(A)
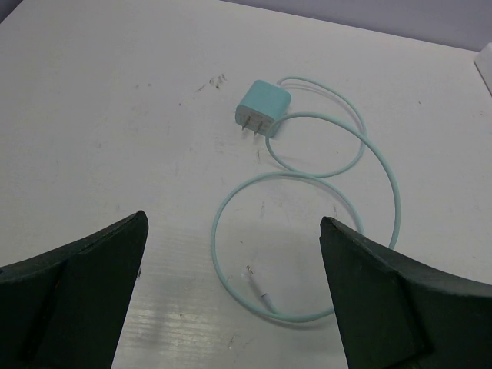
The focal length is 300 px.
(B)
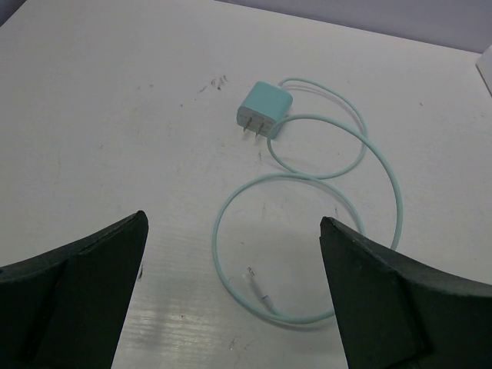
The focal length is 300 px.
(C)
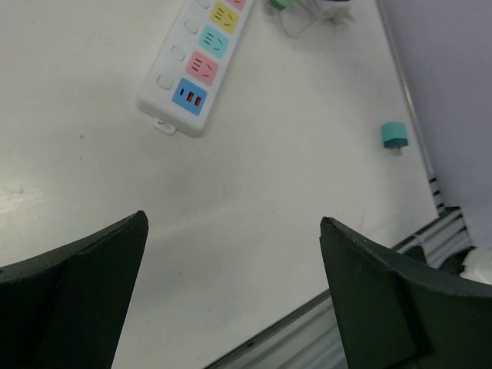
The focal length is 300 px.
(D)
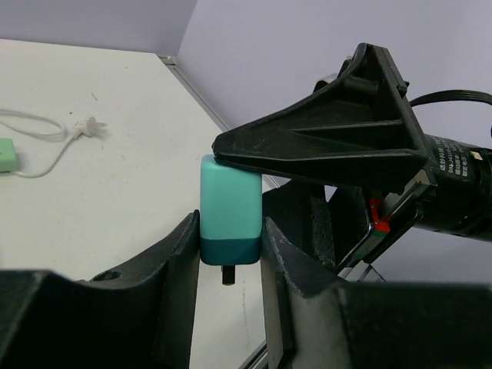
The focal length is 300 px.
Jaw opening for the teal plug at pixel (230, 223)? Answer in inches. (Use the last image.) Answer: Side to side, the width of the teal plug at pixel (230, 223) is about 1.0 in.
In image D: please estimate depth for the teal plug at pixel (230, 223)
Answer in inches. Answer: From where the picture was taken, the teal plug at pixel (230, 223) is about 4.9 in away.
